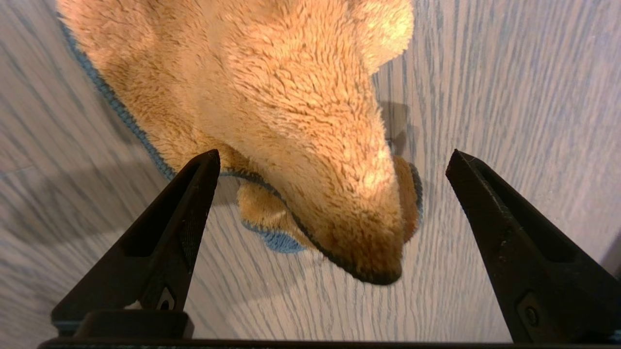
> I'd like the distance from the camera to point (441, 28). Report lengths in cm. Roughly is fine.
13 cm
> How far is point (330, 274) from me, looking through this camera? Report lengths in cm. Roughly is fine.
21 cm
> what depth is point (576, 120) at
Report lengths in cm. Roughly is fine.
19 cm
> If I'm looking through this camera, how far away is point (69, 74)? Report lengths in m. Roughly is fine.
0.11 m
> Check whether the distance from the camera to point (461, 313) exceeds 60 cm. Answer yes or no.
no
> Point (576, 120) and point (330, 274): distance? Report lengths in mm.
182 mm
